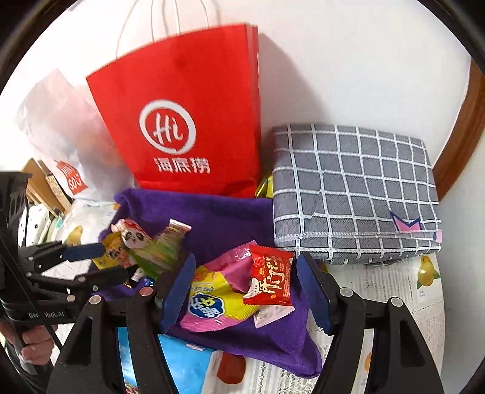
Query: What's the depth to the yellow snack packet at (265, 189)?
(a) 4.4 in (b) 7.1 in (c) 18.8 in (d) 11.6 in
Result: (d)
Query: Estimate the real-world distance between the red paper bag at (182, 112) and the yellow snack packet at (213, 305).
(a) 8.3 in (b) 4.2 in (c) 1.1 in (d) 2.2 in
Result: (a)
